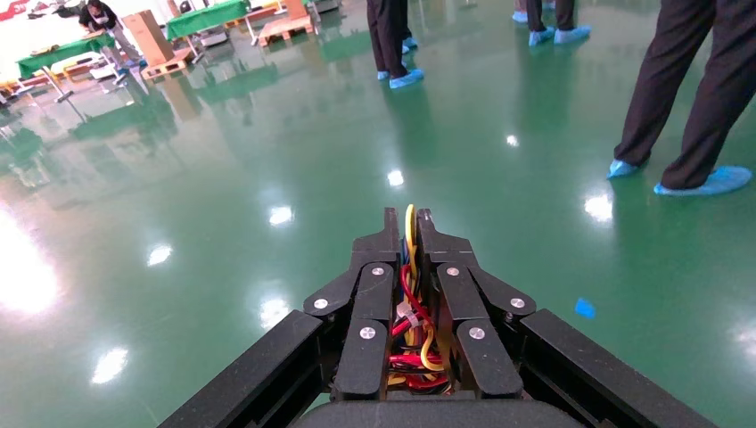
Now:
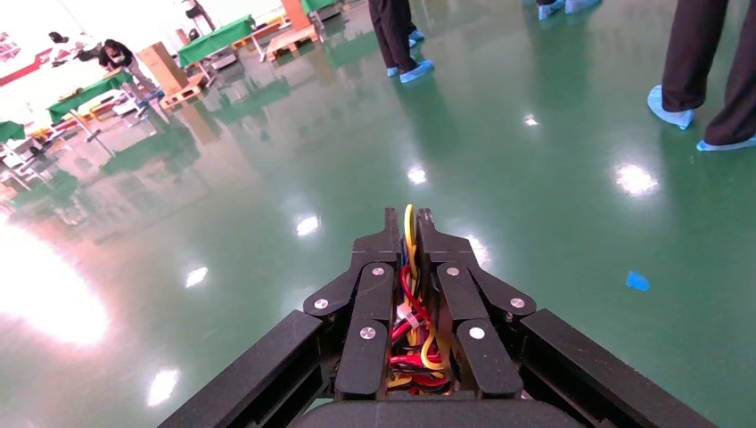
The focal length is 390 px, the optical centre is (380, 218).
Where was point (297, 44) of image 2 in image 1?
[291, 32]
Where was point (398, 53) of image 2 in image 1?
[390, 59]
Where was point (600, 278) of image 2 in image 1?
[553, 302]
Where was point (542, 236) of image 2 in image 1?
[505, 256]
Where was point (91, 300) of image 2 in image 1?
[45, 269]
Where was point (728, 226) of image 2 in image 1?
[672, 265]
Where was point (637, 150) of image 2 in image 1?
[602, 184]
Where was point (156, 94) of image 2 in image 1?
[138, 63]
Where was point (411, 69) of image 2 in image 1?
[401, 76]
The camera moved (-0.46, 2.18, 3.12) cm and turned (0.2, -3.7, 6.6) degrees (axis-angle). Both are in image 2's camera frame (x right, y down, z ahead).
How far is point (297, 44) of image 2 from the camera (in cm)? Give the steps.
Same point in image 1: (291, 32)
Lens distortion: small
Corrected for the turn = (291, 32) rotated by (-0.2, 3.7, -6.6) degrees = (297, 46)
Parallax in y = 46 - 44 = 2 px, too small to triangulate
Depth ≈ 554.7 cm
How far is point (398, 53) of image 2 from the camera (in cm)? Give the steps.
Same point in image 1: (390, 59)
Lens distortion: small
Corrected for the turn = (390, 59) rotated by (-0.2, 3.7, -6.6) degrees = (397, 59)
Parallax in y = 59 - 53 = 6 px, too small to triangulate
Depth ≈ 283.8 cm
